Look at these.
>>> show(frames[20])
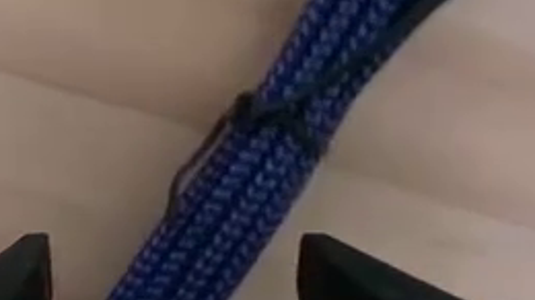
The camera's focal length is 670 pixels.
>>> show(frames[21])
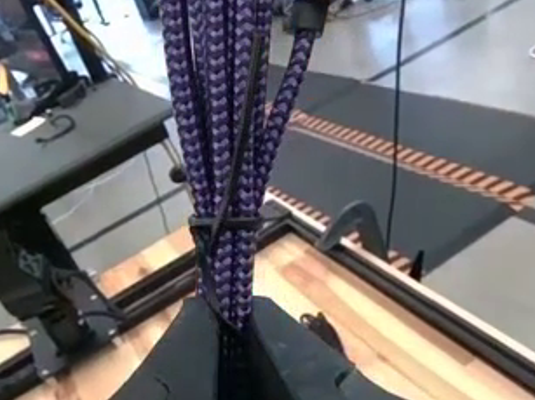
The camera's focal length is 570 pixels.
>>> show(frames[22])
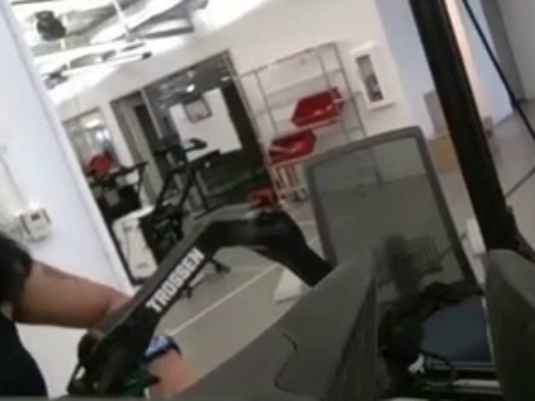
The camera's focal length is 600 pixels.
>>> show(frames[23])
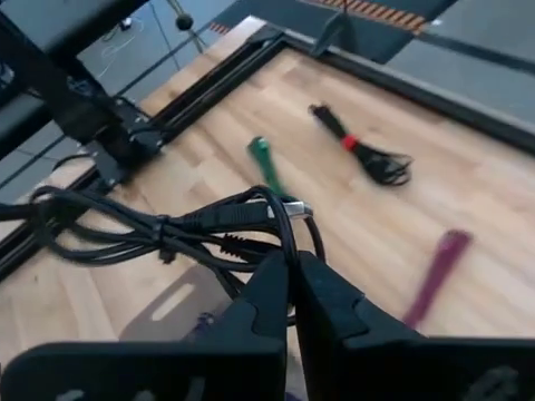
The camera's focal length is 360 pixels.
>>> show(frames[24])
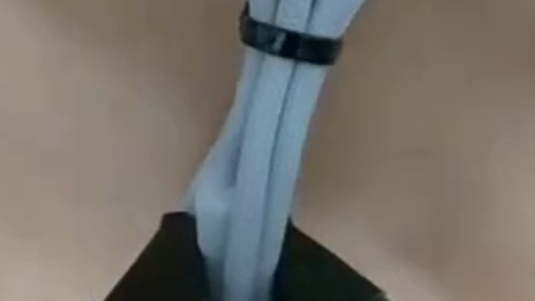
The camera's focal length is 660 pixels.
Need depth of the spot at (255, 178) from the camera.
8.9 centimeters

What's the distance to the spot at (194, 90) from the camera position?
10.9 centimeters

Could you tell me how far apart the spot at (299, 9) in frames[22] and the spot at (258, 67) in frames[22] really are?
66.0 centimeters

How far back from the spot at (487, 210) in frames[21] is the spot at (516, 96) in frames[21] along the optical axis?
67.2 centimeters

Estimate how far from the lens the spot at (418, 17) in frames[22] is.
70.7 centimeters

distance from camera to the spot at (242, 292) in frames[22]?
458.3 centimeters

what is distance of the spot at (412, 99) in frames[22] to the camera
538.0 centimeters

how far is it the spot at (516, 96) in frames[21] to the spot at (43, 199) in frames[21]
253.0 centimeters

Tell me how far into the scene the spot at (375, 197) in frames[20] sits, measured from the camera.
14.0 centimeters

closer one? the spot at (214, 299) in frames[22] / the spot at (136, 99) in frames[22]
the spot at (214, 299) in frames[22]

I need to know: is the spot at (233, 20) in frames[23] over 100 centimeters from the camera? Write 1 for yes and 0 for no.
1

